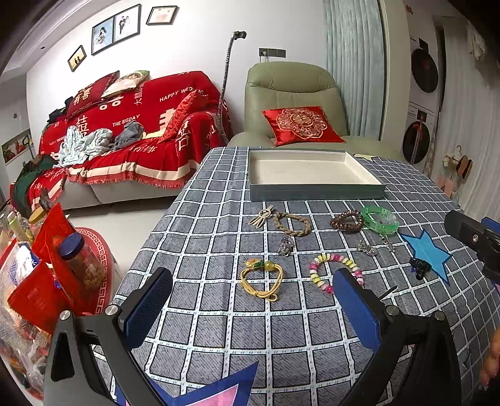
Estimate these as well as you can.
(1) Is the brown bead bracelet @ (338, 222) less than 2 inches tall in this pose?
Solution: yep
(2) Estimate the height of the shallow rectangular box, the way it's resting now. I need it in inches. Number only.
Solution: 1.4
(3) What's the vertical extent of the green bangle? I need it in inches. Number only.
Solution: 0.8
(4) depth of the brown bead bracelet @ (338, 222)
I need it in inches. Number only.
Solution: 10.9
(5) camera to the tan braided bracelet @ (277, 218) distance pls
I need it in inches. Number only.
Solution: 11.8
